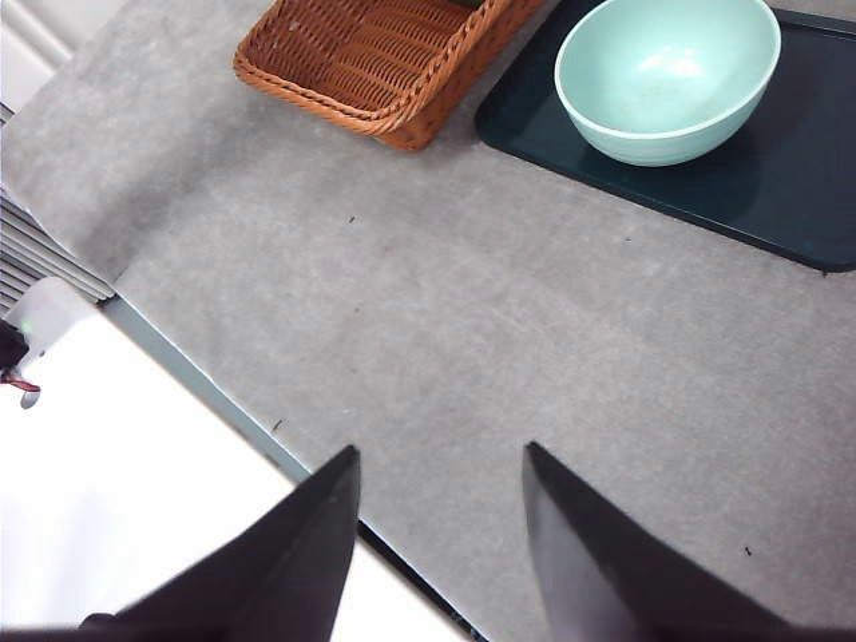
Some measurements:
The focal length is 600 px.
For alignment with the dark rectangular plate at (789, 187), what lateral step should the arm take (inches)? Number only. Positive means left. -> -7.8
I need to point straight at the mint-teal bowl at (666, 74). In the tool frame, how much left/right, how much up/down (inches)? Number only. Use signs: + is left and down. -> (-5.8, -3.1)
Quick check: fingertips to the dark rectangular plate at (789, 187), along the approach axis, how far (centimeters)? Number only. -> 24.1
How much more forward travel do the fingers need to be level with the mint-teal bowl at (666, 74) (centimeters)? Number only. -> 31.9
